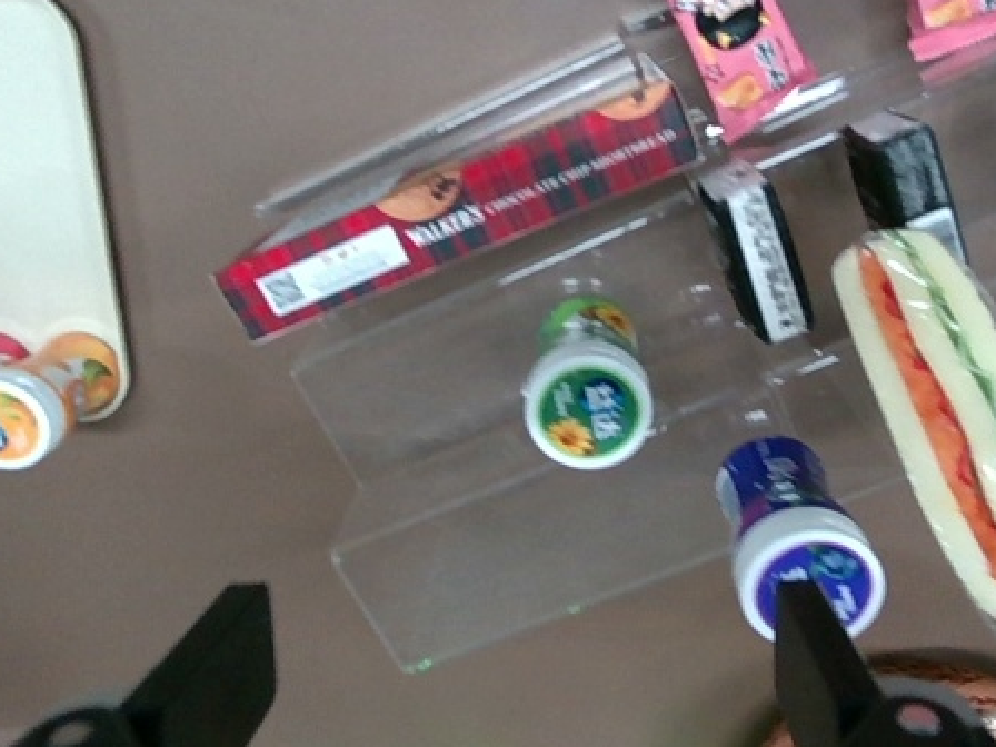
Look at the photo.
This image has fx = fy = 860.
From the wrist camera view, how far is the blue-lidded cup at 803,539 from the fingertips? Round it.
Roughly 19 centimetres.
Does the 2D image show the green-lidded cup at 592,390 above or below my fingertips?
Above.
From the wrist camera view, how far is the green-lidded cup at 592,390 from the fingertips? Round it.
Roughly 21 centimetres.
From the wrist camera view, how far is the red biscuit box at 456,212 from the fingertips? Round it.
Roughly 27 centimetres.
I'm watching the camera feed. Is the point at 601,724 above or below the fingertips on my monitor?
Below.
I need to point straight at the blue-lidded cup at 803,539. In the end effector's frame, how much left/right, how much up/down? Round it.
Right 9 centimetres / down 6 centimetres.
